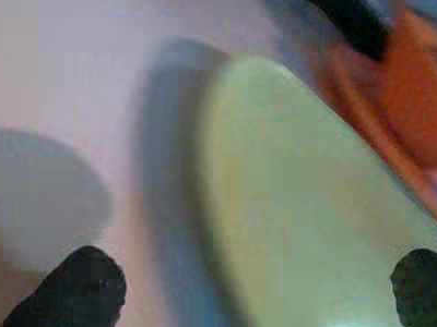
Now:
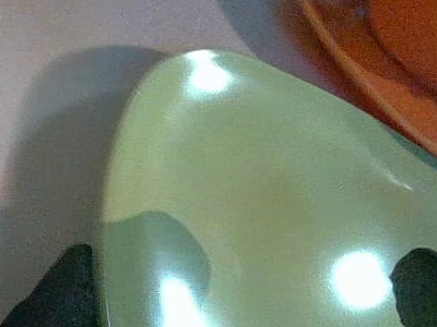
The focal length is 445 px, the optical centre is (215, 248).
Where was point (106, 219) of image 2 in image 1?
[196, 140]
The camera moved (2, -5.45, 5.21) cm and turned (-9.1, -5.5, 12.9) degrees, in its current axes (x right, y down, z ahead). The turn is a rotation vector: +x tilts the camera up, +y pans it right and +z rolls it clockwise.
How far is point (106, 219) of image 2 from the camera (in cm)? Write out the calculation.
Match in image 1: (196, 140)
Lens distortion: small
With the camera's turn undone = (196, 140) rotated by (9.1, 5.5, -12.9) degrees = (206, 65)
Disparity in y = 65 - 219 = -154 px
Pixels from centre = 65 - 248 = -183 px
Depth = (focal length * move down - pixels from centre * move ahead) / disparity = (445 * (-5.45) - (-183) * 5.21) / (-154) = (-2425.25 - (-953.43)) / (-154) = -1471.82 / (-154) = 9.6 cm
